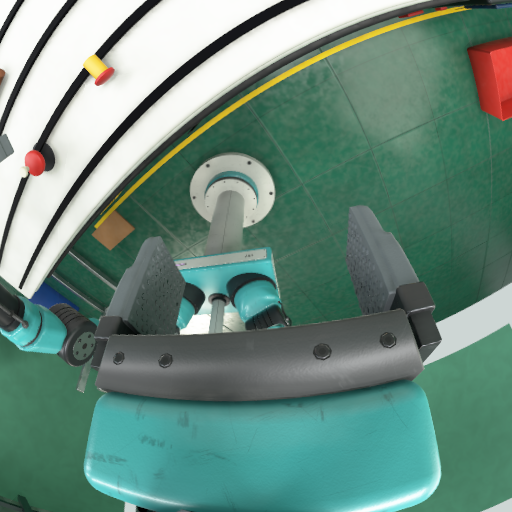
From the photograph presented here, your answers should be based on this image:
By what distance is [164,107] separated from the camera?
47.1 cm

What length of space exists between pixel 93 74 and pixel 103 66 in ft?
0.09

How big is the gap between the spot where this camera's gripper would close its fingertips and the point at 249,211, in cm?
142.1

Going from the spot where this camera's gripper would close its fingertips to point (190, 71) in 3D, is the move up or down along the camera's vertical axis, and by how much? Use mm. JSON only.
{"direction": "up", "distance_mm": 373}

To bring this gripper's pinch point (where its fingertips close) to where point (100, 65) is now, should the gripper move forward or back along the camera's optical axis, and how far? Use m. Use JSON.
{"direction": "forward", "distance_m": 0.213}

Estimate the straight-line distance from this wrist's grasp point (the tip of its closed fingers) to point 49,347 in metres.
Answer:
0.45

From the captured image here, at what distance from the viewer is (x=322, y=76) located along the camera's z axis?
106.8 cm

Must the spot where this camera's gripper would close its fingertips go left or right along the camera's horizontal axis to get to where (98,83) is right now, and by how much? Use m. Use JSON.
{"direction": "left", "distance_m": 0.328}

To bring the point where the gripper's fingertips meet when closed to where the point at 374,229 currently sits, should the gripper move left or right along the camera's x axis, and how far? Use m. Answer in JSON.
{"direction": "right", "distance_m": 0.048}

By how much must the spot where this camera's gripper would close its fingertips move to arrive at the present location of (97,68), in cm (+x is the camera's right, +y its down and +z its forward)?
(-32.6, -38.1, 21.2)

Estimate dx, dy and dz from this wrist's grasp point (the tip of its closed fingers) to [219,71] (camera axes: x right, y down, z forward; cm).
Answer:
(-7.6, -37.8, 29.1)

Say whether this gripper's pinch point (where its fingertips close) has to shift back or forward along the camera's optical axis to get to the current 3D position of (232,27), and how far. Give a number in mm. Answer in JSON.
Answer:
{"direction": "forward", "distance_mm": 222}

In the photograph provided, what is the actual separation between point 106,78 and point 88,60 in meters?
0.06

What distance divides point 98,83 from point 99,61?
0.05 meters

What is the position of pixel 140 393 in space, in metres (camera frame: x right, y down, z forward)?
(-0.032, 0.039, 0.059)

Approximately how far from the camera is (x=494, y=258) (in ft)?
6.53

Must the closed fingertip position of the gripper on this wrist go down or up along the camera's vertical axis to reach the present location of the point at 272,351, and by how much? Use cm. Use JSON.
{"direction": "down", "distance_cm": 2.8}

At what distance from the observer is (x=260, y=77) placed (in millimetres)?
542

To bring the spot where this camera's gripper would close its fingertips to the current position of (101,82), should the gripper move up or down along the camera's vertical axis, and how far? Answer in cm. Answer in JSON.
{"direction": "up", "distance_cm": 35.9}

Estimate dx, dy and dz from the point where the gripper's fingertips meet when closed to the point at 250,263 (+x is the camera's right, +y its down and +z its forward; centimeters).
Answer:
(-1.9, 3.0, 73.4)
